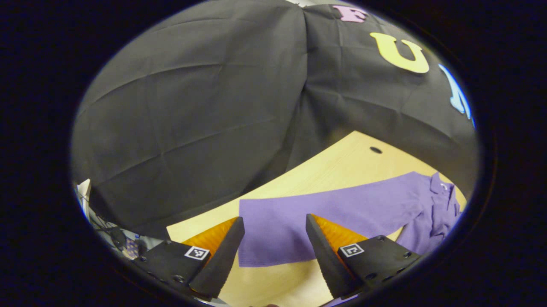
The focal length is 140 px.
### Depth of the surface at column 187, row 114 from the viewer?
Somewhere near 0.540 metres.

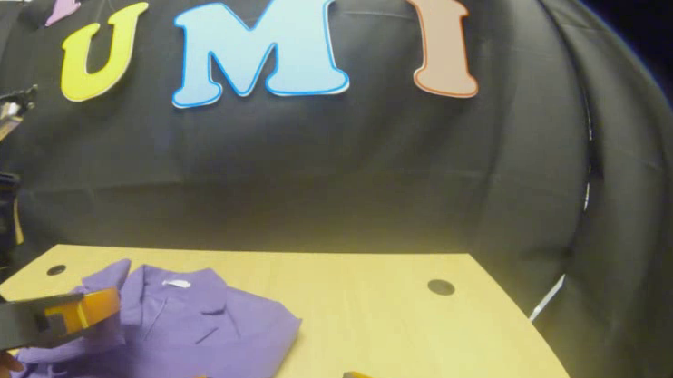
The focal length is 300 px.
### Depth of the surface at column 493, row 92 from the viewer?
Somewhere near 0.536 metres.

